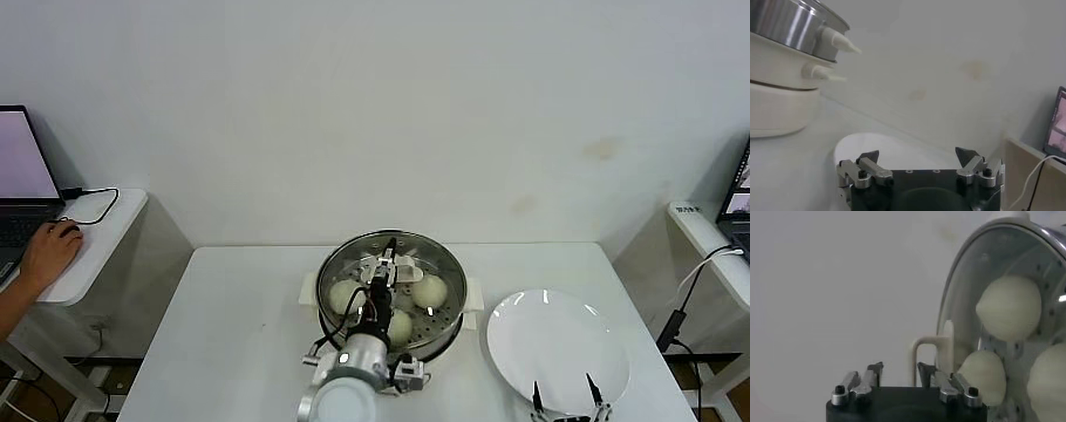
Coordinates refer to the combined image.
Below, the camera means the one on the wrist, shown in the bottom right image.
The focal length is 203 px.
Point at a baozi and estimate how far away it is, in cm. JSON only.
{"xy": [1010, 307], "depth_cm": 22.2}
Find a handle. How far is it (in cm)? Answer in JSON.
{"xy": [928, 355], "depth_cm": 52.4}
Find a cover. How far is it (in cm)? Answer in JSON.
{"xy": [966, 290], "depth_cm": 27.8}
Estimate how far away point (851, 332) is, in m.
0.52
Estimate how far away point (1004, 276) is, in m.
0.24
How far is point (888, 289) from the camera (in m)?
0.53
